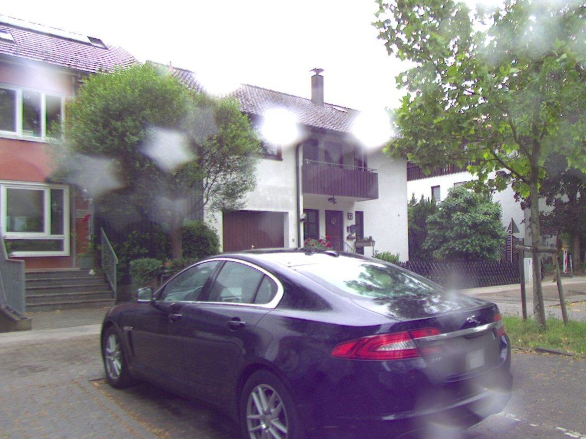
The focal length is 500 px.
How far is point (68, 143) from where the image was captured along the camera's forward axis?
11145 mm

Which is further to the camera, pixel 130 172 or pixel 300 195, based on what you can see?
pixel 300 195

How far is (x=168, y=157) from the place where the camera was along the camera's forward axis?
38.0 feet

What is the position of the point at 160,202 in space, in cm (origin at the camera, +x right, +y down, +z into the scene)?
(-331, -41, 1312)

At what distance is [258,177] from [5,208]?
7.21 metres

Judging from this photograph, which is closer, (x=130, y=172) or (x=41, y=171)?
(x=130, y=172)

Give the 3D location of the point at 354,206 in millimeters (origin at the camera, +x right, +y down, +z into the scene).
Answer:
(2588, -510, 20834)

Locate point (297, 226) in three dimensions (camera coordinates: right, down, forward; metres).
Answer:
(0.17, 0.24, 17.62)

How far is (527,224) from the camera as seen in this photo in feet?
91.7

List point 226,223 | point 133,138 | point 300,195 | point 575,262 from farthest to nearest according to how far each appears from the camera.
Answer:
point 575,262
point 300,195
point 226,223
point 133,138

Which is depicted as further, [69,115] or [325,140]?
[325,140]

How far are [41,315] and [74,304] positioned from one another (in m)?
0.68

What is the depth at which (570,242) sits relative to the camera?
83.5 ft

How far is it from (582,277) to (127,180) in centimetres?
1891

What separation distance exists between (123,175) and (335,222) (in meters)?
10.3

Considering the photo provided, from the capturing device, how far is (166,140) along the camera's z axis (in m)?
11.4

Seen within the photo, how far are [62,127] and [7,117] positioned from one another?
9.36m

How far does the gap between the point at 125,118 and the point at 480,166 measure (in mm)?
7279

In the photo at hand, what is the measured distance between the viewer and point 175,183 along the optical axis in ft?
38.0

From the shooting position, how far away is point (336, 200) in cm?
2035

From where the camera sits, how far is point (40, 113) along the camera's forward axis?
51.9 feet

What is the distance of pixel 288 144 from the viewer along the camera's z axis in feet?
57.9

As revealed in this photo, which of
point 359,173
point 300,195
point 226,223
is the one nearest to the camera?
point 226,223
